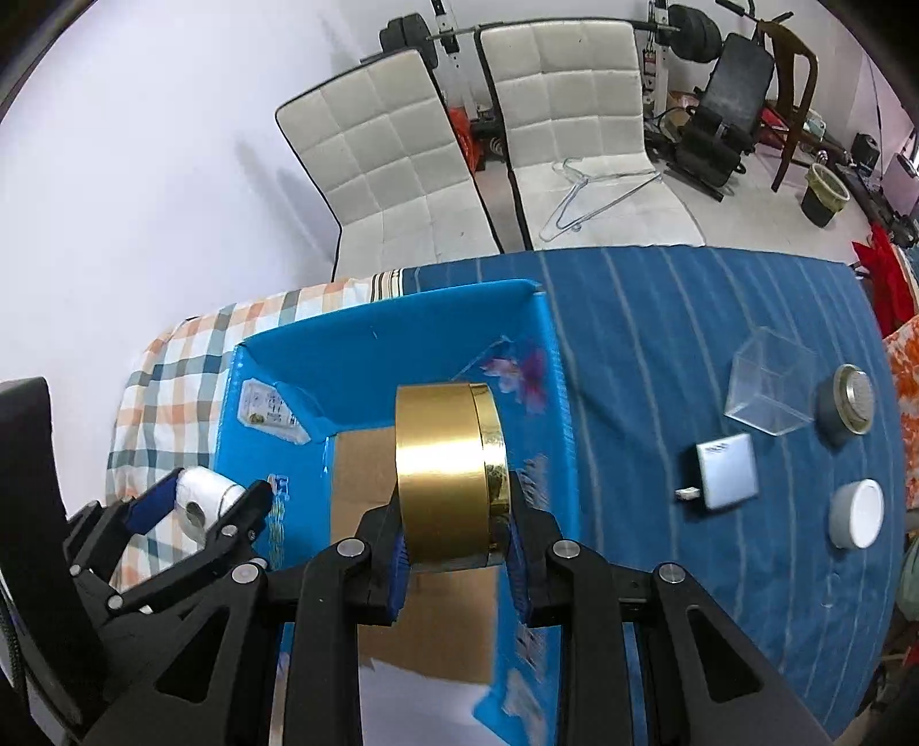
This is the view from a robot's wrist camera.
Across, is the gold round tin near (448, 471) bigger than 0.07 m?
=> no
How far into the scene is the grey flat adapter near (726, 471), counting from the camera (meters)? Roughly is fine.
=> roughly 0.21 m
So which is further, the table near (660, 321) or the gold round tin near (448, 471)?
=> the table
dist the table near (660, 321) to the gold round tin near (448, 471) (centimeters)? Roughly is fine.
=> roughly 28 cm
